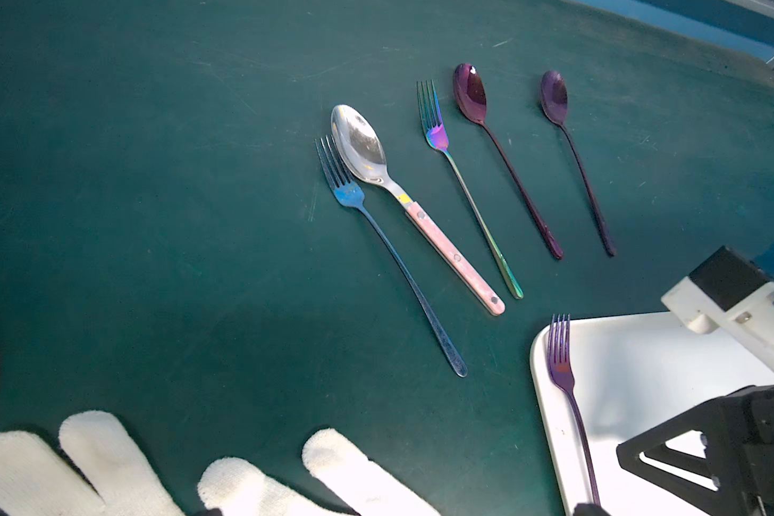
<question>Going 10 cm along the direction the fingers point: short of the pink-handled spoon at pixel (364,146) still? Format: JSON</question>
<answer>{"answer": true}</answer>
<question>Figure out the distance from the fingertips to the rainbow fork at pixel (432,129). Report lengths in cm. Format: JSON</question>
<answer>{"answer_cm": 32.0}</answer>
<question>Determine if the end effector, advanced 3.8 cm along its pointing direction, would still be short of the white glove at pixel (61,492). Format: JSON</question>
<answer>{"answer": true}</answer>
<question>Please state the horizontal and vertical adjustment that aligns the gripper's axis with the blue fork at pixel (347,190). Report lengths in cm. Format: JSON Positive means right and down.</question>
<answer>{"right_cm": -4.2, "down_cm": -3.2}</answer>
